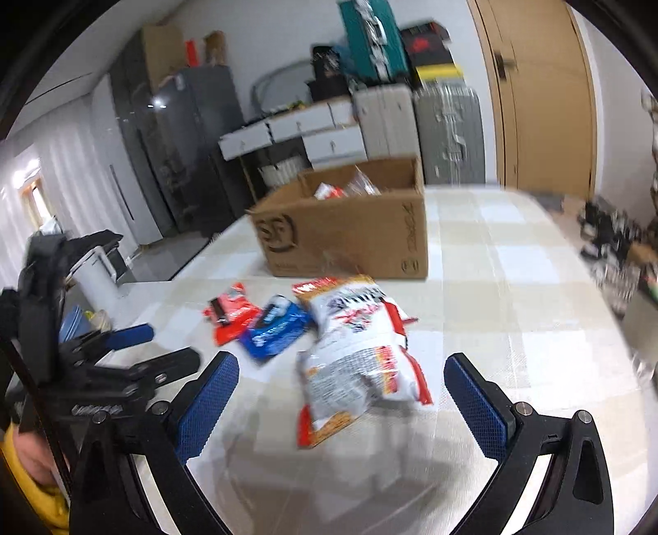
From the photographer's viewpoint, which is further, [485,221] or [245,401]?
[485,221]

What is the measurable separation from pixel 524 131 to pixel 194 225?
3228 mm

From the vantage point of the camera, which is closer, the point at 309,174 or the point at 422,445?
the point at 422,445

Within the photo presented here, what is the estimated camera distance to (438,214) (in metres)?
0.41

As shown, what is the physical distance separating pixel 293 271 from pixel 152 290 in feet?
2.17

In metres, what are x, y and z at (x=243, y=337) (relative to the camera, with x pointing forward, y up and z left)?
(0.246, -0.054, 0.101)

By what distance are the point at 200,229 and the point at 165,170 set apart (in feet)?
2.52

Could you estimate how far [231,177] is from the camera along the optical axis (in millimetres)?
1823

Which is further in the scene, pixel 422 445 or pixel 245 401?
pixel 245 401

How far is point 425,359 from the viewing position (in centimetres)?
19.8

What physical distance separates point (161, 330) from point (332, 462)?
32.3cm

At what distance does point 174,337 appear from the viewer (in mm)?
291

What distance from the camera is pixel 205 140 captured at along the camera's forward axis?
5.060 ft

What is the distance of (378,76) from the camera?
3.505ft

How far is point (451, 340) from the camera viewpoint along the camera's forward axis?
0.20 metres

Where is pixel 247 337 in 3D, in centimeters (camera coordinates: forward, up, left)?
(24.0, -5.3, 9.4)

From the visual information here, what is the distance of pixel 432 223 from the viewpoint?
0.38 metres

